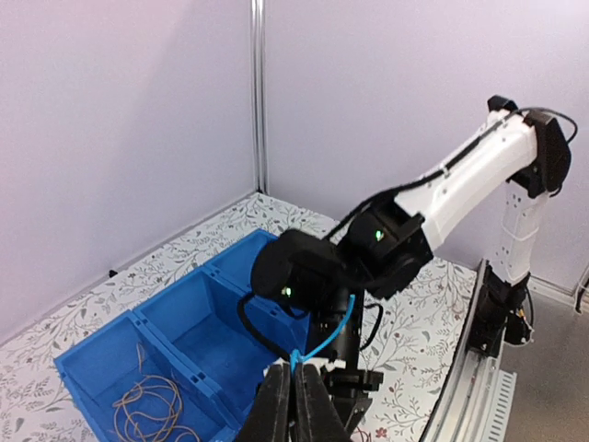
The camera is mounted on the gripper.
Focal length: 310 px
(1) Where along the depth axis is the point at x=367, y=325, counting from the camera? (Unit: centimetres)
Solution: The camera is 55.6 centimeters from the point at x=367, y=325.
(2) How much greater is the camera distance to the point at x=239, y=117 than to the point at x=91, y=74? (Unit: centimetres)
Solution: Around 39.7 centimeters deeper.
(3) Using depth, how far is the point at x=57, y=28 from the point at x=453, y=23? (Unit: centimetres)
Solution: Around 80.3 centimeters, point to point.
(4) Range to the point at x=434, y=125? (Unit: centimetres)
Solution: Around 66.5 centimeters.
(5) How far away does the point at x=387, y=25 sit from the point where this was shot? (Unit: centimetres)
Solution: Estimated at 61.9 centimeters.
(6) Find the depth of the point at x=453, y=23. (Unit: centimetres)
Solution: It's about 53.1 centimeters away.
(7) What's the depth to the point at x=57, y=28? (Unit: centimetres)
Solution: Roughly 40.0 centimeters from the viewpoint.
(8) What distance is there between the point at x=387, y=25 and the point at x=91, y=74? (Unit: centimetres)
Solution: Close to 65.9 centimeters.
